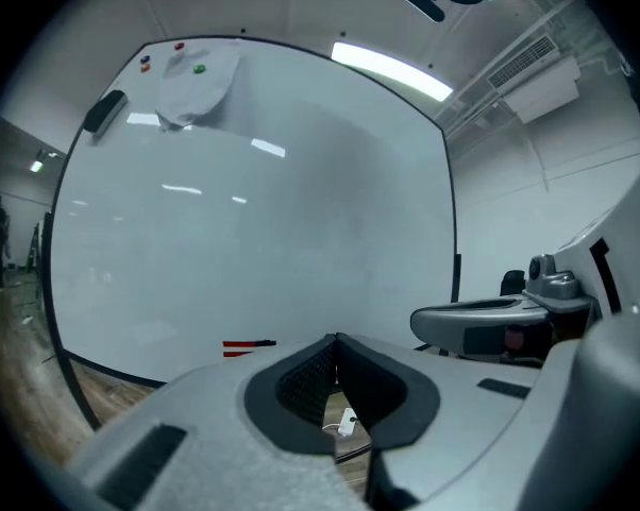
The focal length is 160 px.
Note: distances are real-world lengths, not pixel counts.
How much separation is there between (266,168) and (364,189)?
0.216 metres

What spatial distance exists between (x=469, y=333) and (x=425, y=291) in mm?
423

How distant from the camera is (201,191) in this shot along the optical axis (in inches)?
9.31

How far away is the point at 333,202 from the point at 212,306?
30.1 centimetres

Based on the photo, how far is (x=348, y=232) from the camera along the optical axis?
13.06 inches

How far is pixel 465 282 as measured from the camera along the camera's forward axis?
1.871 m

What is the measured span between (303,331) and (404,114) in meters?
0.739

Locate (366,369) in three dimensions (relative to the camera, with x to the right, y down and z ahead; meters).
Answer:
(0.024, 0.061, 0.073)

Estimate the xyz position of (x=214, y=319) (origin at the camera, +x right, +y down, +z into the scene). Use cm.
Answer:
(-18.6, 11.1, 24.5)

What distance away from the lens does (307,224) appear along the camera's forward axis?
0.302 m

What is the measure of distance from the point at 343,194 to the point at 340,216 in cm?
4.9

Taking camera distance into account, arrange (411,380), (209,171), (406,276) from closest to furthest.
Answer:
(411,380) < (209,171) < (406,276)

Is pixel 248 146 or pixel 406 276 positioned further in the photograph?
pixel 406 276

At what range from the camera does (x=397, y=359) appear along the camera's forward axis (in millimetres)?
65

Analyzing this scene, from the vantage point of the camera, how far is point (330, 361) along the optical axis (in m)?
0.096

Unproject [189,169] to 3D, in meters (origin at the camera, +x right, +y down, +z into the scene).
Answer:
(-0.235, -0.153, 0.226)

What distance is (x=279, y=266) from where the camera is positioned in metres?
0.285

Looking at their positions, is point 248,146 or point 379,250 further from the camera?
point 379,250

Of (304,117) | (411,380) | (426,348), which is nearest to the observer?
(411,380)

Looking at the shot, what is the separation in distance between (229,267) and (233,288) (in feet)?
0.122

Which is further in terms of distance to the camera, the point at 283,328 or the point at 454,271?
the point at 454,271

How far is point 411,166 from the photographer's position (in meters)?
0.409

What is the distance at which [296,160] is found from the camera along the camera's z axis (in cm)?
29.3
